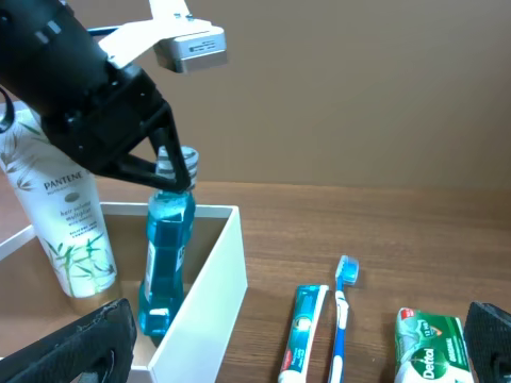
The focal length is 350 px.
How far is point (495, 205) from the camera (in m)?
0.558
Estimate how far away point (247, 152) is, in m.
0.624
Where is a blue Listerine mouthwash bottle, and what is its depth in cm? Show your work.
Pixel: (170, 205)
Opposite edges: (148, 239), (186, 243)
Apparent span = sqrt((186 - 148)^2 + (243 - 239)^2) = 38 px
Real span ≈ 2.9 cm
Distance = focal length * real span / apparent span = 350 * 2.9 / 38 = 26.7 cm
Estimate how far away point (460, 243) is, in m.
0.464
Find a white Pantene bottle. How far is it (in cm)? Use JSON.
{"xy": [52, 184], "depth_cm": 29.2}
